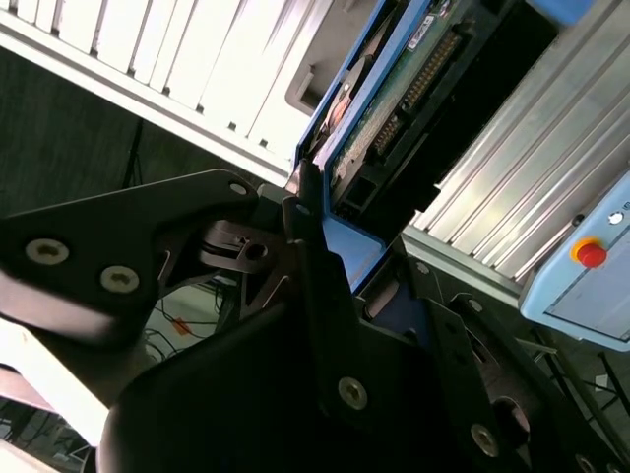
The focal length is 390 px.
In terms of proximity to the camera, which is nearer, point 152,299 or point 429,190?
point 152,299

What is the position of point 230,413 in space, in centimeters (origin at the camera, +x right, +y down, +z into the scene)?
(-1.3, 2.8, 6.0)

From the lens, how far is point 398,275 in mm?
127

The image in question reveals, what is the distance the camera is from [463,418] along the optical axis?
0.238 feet

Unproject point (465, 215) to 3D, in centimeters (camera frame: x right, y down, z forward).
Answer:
(19.5, -2.5, 50.2)

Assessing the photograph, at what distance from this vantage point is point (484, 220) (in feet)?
1.658

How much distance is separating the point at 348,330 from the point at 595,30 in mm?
474

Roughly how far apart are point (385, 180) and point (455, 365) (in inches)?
2.48

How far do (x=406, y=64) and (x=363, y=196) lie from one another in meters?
0.044

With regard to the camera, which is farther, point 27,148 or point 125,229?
point 27,148

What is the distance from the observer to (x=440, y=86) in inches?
4.44

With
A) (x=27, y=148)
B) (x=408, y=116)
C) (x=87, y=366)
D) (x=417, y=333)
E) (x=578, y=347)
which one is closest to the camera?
(x=87, y=366)

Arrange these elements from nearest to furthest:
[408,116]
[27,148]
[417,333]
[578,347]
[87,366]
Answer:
[87,366] → [417,333] → [408,116] → [27,148] → [578,347]

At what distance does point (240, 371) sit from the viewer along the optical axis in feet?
0.218

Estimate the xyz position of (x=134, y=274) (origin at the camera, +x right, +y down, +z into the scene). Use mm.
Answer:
(-33, 7, 71)

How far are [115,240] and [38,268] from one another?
0.014m

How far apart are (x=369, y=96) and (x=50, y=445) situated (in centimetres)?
261.1

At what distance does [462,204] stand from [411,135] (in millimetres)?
406

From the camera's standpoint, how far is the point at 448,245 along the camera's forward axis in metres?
0.527

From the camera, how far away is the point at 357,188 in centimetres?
12.9

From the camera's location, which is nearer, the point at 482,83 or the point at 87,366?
the point at 87,366

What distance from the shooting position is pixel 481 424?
74 mm

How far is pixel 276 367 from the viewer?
7.0 centimetres
